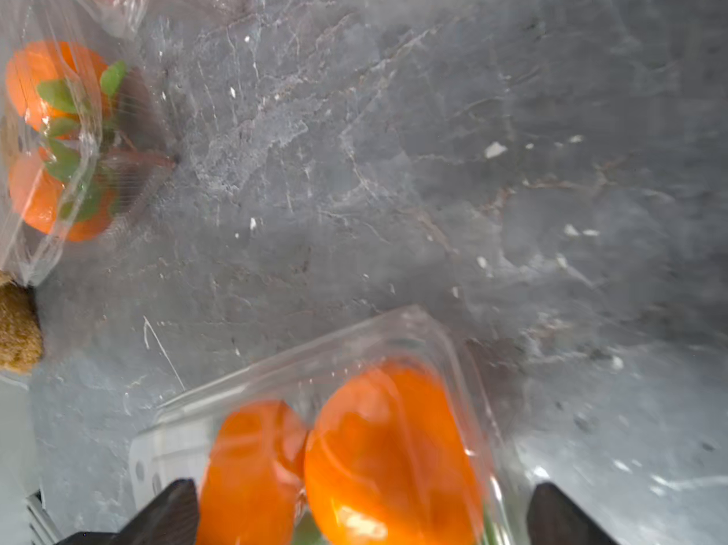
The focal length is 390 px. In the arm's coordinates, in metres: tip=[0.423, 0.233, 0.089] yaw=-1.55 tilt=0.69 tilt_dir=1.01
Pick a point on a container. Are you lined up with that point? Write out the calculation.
Container: pixel (370, 432)
Where the gripper would land if lowered vertically: (476, 397)
Gap right in the image ≈ -0.019 m
Gap up in the image ≈ 0.000 m
Image right, in the arm's axes = (cos(yaw), sin(yaw)) = (cos(-1.55), sin(-1.55)) = (0.021, -1.000)
Image up, in the arm's axes = (-sin(yaw), cos(yaw)) = (1.000, 0.021)
Move = gap right × image right + gap up × image up = -0.019 × (0.021, -1.000) + 0.000 × (1.000, 0.021) = (0.000, 0.019) m
Target = tip + move = (0.423, 0.233) + (0.000, 0.019) = (0.423, 0.252) m
Length of the move = √(0.000² + 0.019²) = 0.019 m
Lined up (within 0.02 m)? 0.019 < 0.02, so yes
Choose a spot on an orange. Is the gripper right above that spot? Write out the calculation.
Orange: pixel (394, 490)
Where the gripper would land if lowered vertically: (476, 397)
Gap right in the image ≈ -0.007 m
Gap up in the image ≈ -0.012 m
Image right, in the arm's axes = (cos(yaw), sin(yaw)) = (cos(-1.55), sin(-1.55)) = (0.021, -1.000)
Image up, in the arm's axes = (-sin(yaw), cos(yaw)) = (1.000, 0.021)
Move = gap right × image right + gap up × image up = -0.007 × (0.021, -1.000) + (-0.012) × (1.000, 0.021) = (-0.012, 0.007) m
Target = tip + move = (0.423, 0.233) + (-0.012, 0.007) = (0.411, 0.240) m
Length of the move = √((-0.012)² + 0.007²) = 0.014 m
Lined up (within 0.02 m)? 0.014 < 0.02, so yes
